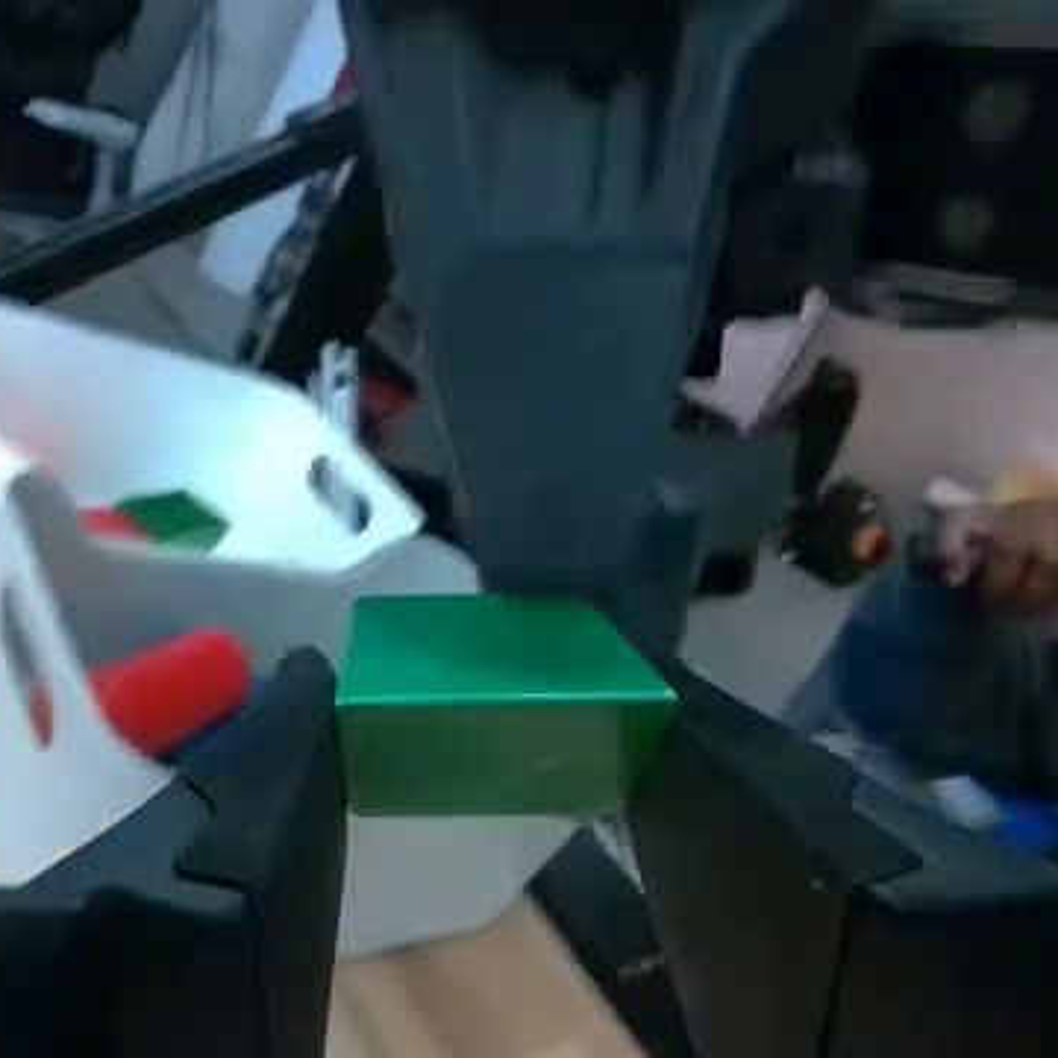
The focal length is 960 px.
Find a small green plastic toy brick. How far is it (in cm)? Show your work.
Position in the image: (504, 703)
Endpoints: (336, 706), (674, 706)
Size in pixels = 674 - 336 = 338 px
Actual size: about 3.2 cm
Depth = focal length * actual size / size in pixels = 960 * 3.2 / 338 = 9.1 cm
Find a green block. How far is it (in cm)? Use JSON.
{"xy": [168, 515], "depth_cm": 43.7}
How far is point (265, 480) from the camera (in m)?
0.477
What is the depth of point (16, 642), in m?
0.251
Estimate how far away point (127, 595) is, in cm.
33.0
